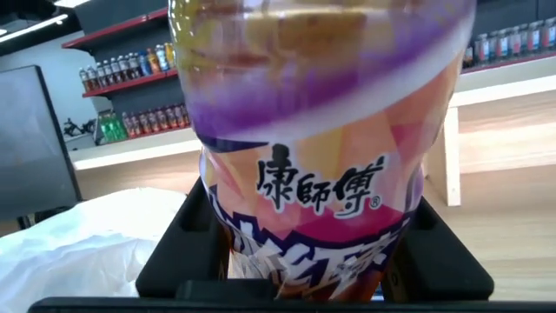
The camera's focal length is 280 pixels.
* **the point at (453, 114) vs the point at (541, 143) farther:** the point at (541, 143)
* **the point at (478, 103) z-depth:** 47 cm
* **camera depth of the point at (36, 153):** 58 cm
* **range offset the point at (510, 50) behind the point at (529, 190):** 101 cm
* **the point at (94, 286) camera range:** 44 cm
